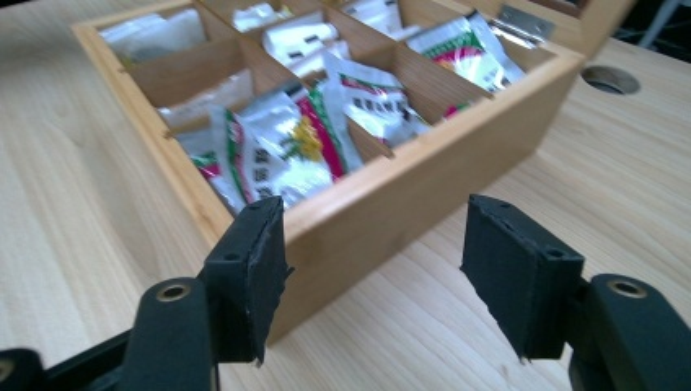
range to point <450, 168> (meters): 0.177
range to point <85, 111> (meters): 0.291
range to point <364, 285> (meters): 0.193
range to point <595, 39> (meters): 0.203
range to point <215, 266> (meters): 0.067
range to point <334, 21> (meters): 0.247
